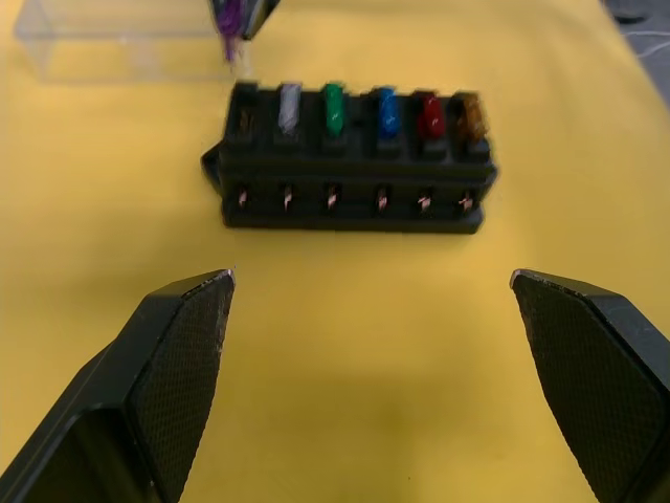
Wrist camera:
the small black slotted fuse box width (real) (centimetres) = 5
